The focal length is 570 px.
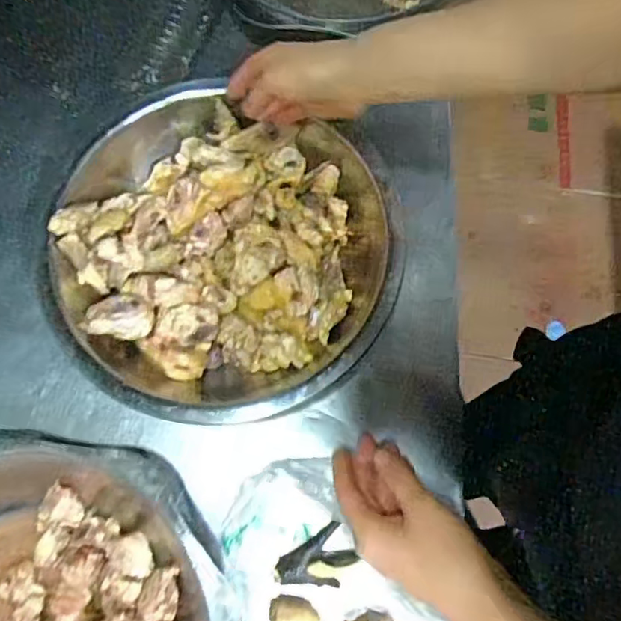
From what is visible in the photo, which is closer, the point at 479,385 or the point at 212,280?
the point at 212,280

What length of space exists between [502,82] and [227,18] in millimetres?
381

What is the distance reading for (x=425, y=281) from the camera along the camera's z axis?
597 millimetres

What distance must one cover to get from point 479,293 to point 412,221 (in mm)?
1007

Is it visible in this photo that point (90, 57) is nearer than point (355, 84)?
No

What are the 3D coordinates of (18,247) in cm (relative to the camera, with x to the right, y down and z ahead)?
(-31.1, -6.7, 61.1)

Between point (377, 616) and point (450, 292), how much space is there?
0.31m

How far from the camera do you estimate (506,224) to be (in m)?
1.61

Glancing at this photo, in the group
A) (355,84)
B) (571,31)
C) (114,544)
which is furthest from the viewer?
(114,544)

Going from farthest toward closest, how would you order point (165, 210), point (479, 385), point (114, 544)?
point (479, 385), point (165, 210), point (114, 544)

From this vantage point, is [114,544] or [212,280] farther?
[212,280]

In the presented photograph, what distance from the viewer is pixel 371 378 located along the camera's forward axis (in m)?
0.58

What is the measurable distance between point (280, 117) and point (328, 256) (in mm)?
144

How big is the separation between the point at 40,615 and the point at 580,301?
4.671 ft

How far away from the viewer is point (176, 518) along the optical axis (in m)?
0.48

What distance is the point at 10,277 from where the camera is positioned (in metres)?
0.61

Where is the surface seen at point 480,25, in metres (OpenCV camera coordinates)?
(0.115, -0.193, 0.389)

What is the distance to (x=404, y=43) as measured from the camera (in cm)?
41.5

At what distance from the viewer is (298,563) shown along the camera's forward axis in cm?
48.9

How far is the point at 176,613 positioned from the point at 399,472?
0.25 meters

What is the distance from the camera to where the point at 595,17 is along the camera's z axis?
1.168 ft

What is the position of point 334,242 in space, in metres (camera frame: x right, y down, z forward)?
(0.025, -0.070, 0.586)

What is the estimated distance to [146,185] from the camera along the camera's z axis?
590mm
